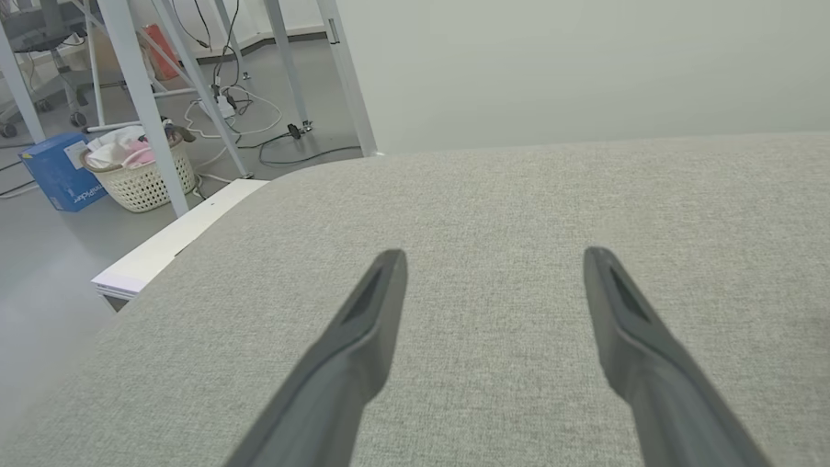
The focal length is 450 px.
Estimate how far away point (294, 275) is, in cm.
31.9
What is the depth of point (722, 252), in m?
0.267
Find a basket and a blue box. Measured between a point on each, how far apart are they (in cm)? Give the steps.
Basket: pixel (135, 186), depth ≈ 123.7 cm
Blue box: pixel (70, 186), depth ≈ 135.1 cm
Gap across the image ≈ 30.5 cm
Depth gap = 135.1 - 123.7 = 11.4 cm
Total distance = √(gap across the image² + depth gap²) = √(30.5² + 11.4²) = 32.6 cm
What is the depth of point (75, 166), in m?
1.352
